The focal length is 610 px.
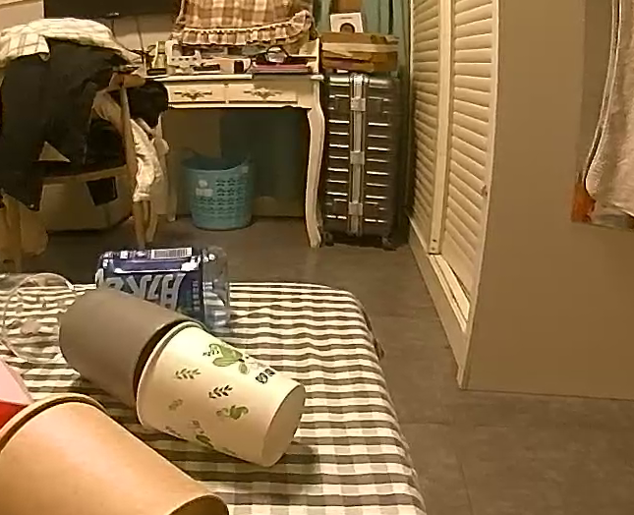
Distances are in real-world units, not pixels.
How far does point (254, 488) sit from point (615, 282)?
1261 millimetres

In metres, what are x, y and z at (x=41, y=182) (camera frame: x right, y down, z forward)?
(-0.865, -0.266, 1.799)

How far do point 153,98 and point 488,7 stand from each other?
1.158 metres

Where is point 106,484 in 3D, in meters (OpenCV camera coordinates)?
(-0.079, 0.086, 0.209)

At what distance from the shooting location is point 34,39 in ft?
5.072

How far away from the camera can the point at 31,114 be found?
155.1 centimetres

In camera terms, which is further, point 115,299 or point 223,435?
point 115,299

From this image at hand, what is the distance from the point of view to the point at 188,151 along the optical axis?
279.5 centimetres

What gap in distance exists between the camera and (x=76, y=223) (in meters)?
2.413

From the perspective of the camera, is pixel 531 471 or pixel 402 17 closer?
pixel 531 471

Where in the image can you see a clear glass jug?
(18,310)

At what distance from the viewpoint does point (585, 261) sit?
131.7 cm

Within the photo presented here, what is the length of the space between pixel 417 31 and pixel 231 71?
31.42 inches

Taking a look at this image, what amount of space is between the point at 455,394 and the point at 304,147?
4.991ft

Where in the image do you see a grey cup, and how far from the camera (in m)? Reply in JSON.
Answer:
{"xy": [106, 334], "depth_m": 0.371}

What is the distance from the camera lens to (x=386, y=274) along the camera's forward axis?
7.227 feet

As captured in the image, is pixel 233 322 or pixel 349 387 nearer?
pixel 349 387

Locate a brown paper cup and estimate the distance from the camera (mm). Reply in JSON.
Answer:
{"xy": [96, 511], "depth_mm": 199}

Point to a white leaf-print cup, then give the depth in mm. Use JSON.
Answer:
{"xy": [221, 403], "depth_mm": 318}

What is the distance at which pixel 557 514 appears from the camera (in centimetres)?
102.0

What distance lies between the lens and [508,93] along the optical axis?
121.8 cm

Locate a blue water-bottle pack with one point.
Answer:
[165, 280]
